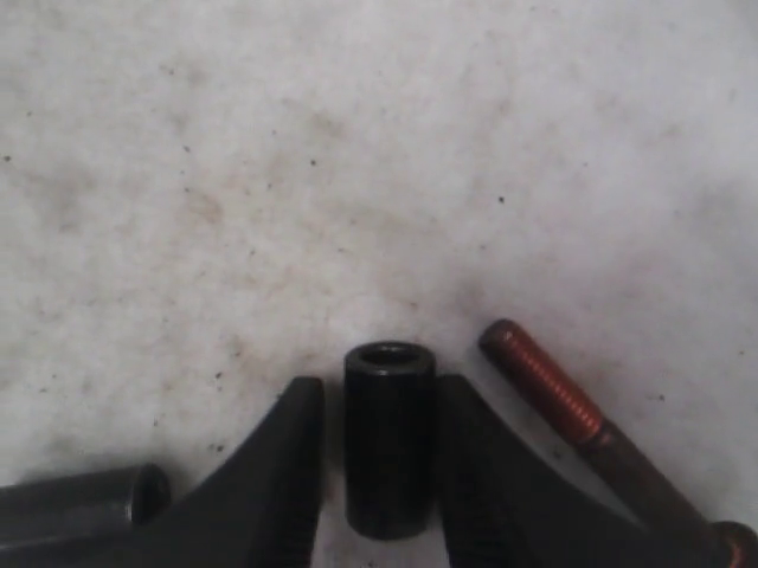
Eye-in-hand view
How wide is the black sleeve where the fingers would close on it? 0.7 inches
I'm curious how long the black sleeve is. 1.5 inches
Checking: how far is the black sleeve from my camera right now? 4.2 inches
